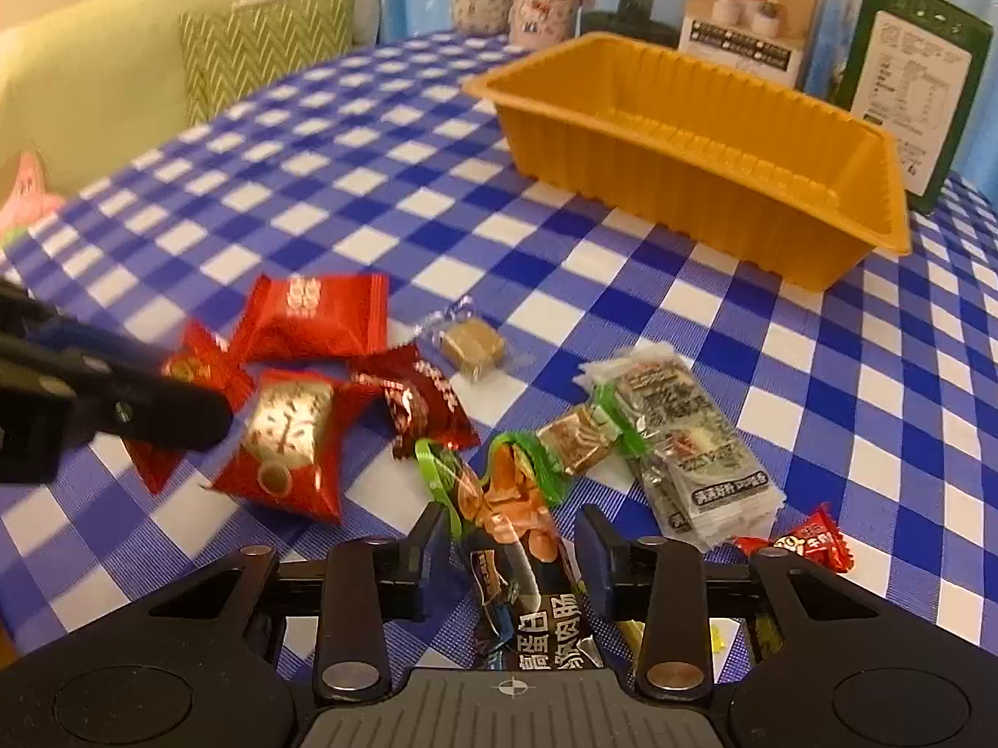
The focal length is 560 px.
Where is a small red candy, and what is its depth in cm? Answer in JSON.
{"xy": [421, 397], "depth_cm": 19.9}
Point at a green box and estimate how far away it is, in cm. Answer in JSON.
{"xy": [918, 50], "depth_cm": 30.4}
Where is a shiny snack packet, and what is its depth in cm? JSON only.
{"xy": [285, 465], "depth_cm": 16.4}
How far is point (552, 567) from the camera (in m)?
0.149
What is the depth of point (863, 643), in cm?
5.6
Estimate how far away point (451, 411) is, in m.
0.202
